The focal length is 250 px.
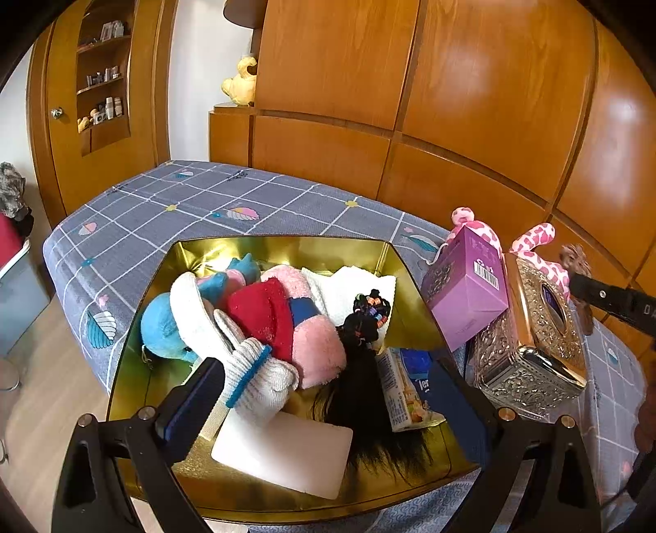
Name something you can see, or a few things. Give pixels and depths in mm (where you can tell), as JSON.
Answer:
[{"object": "embossed silver-and-gold tissue box", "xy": [533, 340], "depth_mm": 151}, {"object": "grey checked bedspread", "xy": [185, 209], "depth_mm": 425}, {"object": "small printed packet", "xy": [404, 390], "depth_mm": 181}, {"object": "ribbed white knit glove", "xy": [254, 373], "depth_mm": 155}, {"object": "folded white cloth", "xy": [353, 287]}, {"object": "blue plush toy", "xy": [158, 324], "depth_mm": 163}]

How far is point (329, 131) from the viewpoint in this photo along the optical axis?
1.667 ft

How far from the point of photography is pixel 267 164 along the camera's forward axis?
0.634m

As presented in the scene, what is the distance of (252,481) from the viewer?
0.477ft

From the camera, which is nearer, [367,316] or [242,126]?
[367,316]

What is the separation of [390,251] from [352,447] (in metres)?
0.228

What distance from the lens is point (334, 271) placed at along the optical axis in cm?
33.6

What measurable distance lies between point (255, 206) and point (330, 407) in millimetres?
387

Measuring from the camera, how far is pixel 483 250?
0.247 meters

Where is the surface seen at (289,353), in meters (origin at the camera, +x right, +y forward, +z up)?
(-0.029, 0.196, -0.055)

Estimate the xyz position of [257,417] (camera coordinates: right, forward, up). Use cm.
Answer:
(-4.6, 14.9, -8.9)

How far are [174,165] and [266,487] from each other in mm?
858

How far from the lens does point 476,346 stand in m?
0.231

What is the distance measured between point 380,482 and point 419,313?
0.552 feet

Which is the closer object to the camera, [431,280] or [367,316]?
[367,316]

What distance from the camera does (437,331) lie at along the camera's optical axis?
0.215m

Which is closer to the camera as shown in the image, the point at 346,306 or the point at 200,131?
the point at 346,306

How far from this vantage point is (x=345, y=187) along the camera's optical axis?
1.905 ft
